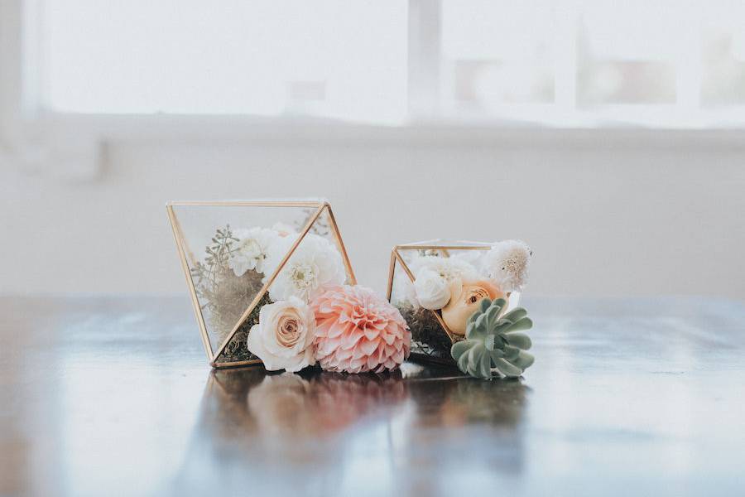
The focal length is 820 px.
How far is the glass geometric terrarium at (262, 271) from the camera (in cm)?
82.7
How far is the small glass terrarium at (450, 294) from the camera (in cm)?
83.2
